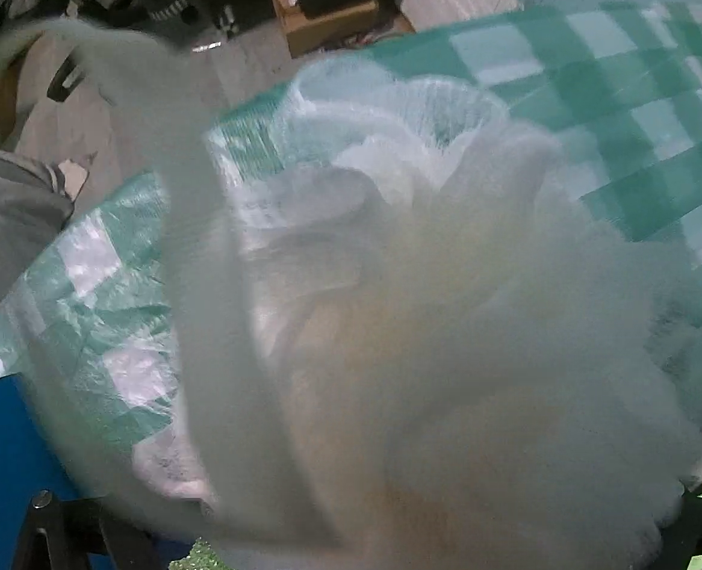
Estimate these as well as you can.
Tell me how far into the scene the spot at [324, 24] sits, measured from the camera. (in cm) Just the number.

72.5

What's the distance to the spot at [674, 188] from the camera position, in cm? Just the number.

11.7

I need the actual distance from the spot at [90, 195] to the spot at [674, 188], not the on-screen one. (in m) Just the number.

1.147

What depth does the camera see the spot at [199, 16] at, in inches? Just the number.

31.8

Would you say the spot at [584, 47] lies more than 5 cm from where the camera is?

yep

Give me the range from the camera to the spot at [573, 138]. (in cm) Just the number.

12.1

